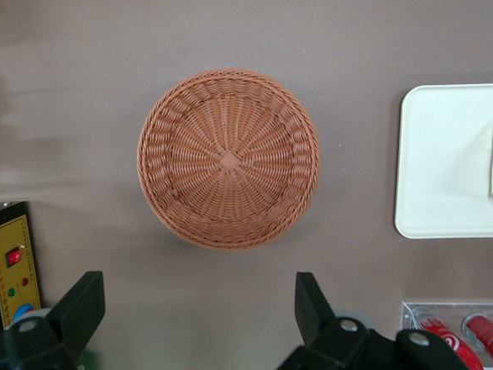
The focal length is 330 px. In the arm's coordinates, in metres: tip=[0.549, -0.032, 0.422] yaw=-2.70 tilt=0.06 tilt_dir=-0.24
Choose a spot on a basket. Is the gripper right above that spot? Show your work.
Basket: at (229, 157)
Spot straight below the gripper: (228, 171)
Gap right in the picture ≈ 0.002 m
Gap up in the picture ≈ 0.025 m
Picture right, in the arm's axes = (cos(yaw), sin(yaw)) = (cos(-2.70), sin(-2.70)) = (-0.904, -0.427)
Picture up, in the arm's axes = (-sin(yaw), cos(yaw)) = (0.427, -0.904)
Move = gap right × picture right + gap up × picture up = 0.002 × (-0.904, -0.427) + 0.025 × (0.427, -0.904) = (0.009, -0.023) m
Goal = tip + move = (0.549, -0.032) + (0.009, -0.023) = (0.558, -0.055) m
Distance to move = √(0.009² + (-0.023)²) = 0.025 m
Lined up (within 0.02 m)? 0.025 ≥ 0.02, so no
